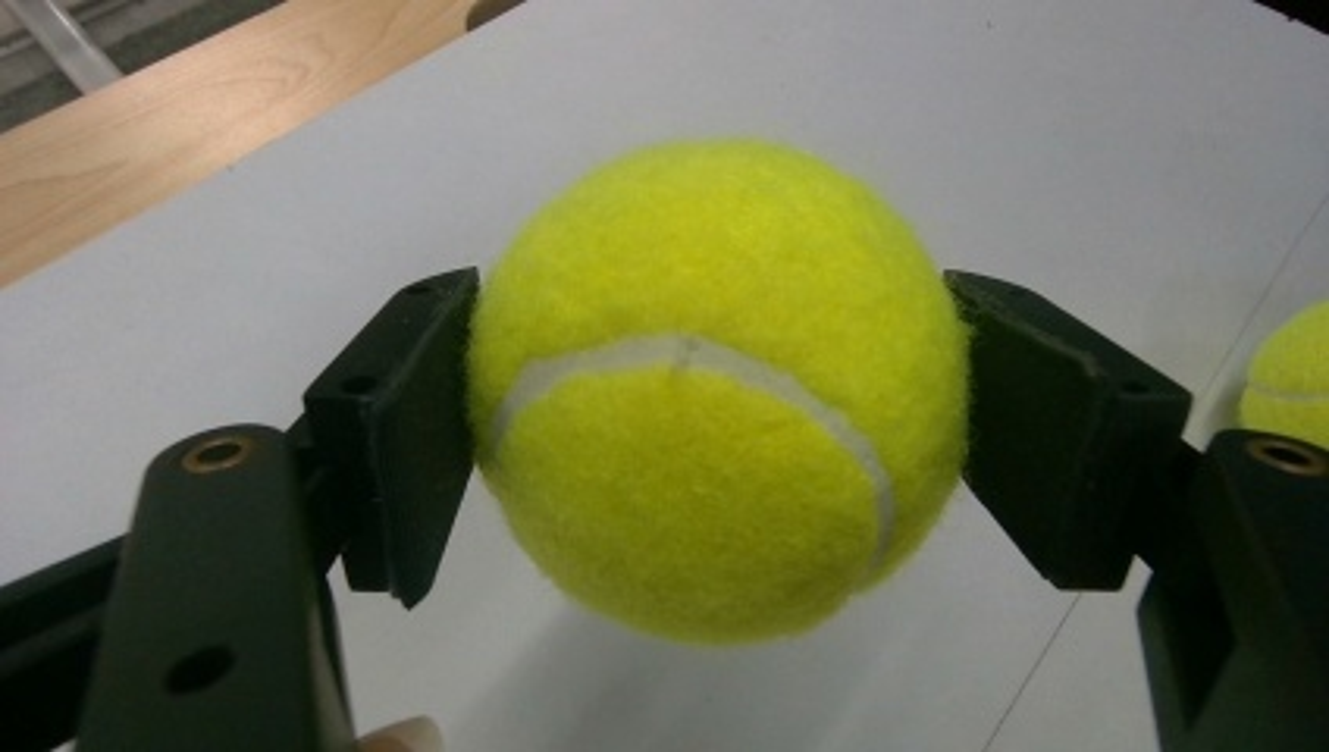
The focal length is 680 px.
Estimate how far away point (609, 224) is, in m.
0.08
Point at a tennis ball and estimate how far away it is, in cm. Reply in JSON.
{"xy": [722, 349], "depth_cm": 7.5}
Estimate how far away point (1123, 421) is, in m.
0.07
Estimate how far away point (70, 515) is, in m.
0.18
